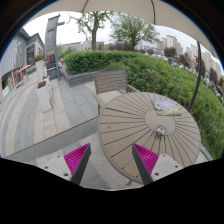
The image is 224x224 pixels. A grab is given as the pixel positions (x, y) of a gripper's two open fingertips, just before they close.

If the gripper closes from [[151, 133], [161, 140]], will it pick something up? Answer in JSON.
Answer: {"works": false, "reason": "misses"}

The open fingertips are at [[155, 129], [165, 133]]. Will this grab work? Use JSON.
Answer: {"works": true}

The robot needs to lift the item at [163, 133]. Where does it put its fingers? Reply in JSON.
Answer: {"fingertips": [[155, 128], [165, 134]]}

